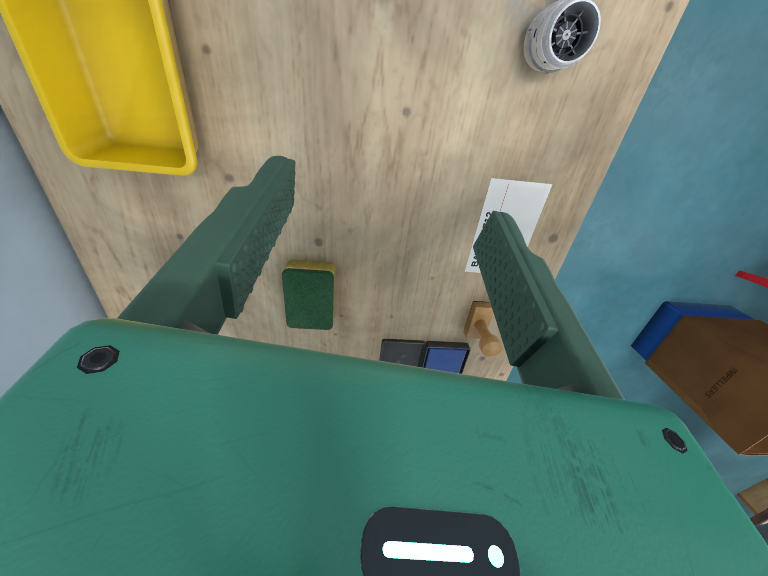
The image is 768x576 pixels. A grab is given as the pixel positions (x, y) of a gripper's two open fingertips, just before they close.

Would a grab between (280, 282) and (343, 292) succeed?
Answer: Yes

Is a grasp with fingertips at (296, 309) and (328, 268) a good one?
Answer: No

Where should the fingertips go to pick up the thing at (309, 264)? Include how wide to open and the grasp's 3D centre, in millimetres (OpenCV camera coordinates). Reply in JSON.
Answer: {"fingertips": [[280, 289], [342, 293]], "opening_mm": 86, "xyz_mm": [-101, 5, 418]}

